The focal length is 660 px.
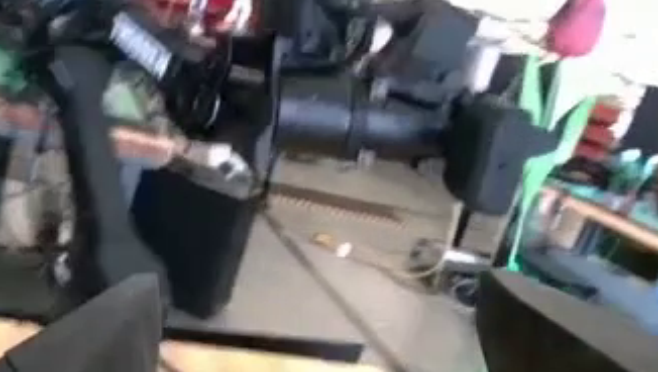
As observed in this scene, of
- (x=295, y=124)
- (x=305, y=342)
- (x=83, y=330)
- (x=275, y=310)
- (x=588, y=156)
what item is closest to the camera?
(x=83, y=330)

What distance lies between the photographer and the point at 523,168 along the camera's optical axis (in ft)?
1.278

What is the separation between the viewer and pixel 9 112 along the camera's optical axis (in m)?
1.648

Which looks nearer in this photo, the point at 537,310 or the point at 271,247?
the point at 537,310

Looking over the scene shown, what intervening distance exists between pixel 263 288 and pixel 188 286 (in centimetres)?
62.0

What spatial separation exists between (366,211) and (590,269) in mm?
2132

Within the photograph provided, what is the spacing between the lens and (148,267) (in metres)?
0.567

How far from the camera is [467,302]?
4.125m

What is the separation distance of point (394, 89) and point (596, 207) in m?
3.370

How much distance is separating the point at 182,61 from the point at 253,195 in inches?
88.00

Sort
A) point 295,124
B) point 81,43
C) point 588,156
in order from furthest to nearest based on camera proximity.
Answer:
1. point 588,156
2. point 81,43
3. point 295,124

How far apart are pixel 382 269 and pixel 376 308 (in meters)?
0.708

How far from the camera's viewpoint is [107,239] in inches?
21.61

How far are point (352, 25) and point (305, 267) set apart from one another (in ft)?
11.359

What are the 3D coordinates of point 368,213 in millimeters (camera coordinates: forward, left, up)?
(5330, -292, -218)

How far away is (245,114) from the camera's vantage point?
43.2 cm

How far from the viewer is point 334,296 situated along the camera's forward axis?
3.538 m

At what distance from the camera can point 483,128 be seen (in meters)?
0.394

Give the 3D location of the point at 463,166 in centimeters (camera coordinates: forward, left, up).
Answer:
(40.8, -7.9, 1.1)

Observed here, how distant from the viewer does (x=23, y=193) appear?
276.7cm

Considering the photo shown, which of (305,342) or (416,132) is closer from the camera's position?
(416,132)

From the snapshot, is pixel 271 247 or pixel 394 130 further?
pixel 271 247

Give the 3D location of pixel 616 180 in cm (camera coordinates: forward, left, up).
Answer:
(373.3, -152.0, 2.6)
